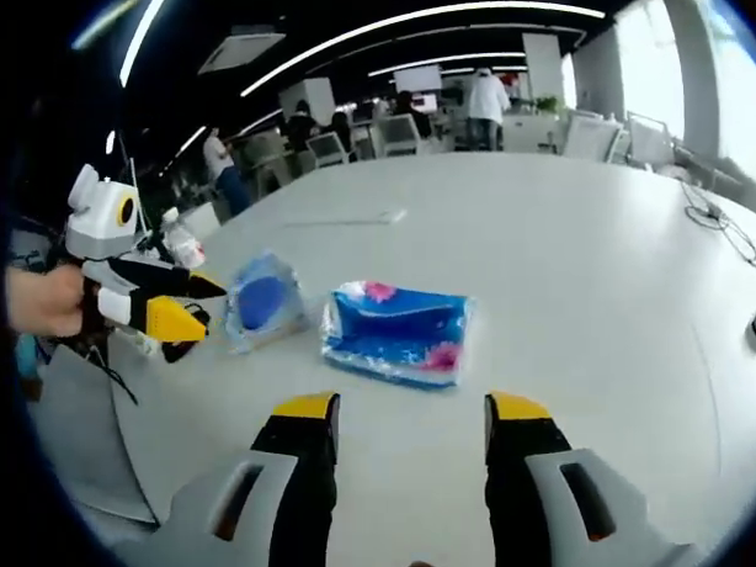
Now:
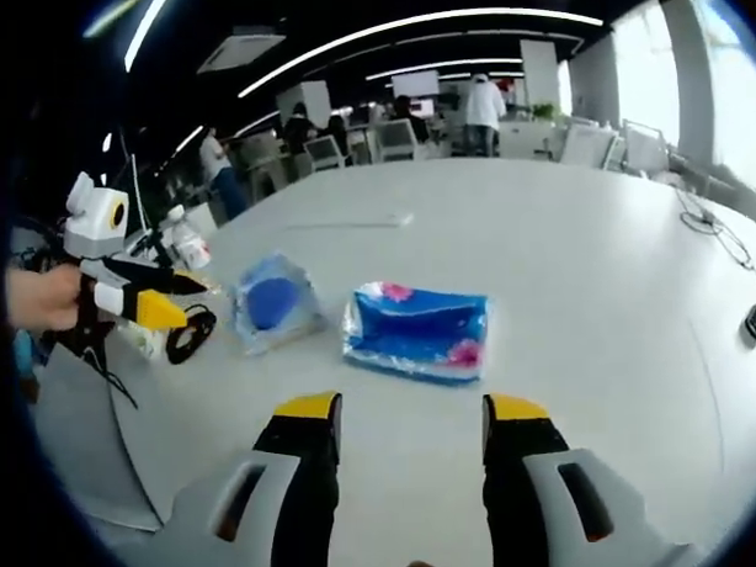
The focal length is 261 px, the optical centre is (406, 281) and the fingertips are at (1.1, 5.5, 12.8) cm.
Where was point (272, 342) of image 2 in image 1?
[255, 342]
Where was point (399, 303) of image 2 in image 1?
[380, 303]
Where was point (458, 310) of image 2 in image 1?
[436, 311]
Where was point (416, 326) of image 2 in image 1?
[393, 327]
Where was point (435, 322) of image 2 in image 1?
[411, 323]
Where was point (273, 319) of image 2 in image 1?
[260, 319]
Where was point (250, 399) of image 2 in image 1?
[237, 399]
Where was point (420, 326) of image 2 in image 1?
[397, 327]
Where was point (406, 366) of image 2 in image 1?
[382, 368]
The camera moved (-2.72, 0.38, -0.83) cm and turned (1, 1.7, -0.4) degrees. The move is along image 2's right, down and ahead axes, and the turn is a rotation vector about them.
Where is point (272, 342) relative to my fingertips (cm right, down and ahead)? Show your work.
Same point in image 1: (255, 342)
Lens distortion: too large to triangulate
Depth ≈ 26.5 cm
Right of the camera ≈ -15.3 cm
Down from the camera ≈ 7.0 cm
Offset = (right, down, depth) - fingertips = (-15.3, 7.0, 26.5) - (1.1, 5.5, 12.8) = (-16.4, 1.5, 13.7) cm
If I closed now, would that point be between the fingertips? no
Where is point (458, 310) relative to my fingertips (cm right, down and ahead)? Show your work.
Same point in image 1: (436, 311)
Lens distortion: small
Without the rotation = (436, 311) rotated by (-1, -1.7, 0.4) degrees = (428, 316)
Disparity in x = 428 - 458 = -30 px
Pixels from centre = 428 - 406 = 22 px
Depth = (focal length * move right - pixels from centre * move ahead) / disparity = (261 * (-2.72) - 22 * (-0.83)) / (-30) = (-709.92 - (-18.26)) / (-30) = -691.66 / (-30) = 23.1 cm
Right of the camera = (x - centre x) * depth / focal length = (458 - 406) * 23.1 / 261 = 4.6 cm
Down from the camera = (y - centre y) * depth / focal length = (310 - 281) * 23.1 / 261 = 2.6 cm
Offset = (right, down, depth) - fingertips = (4.6, 2.6, 23.1) - (1.1, 5.5, 12.8) = (3.5, -2.9, 10.3) cm
If I closed now, would that point be between the fingertips? no
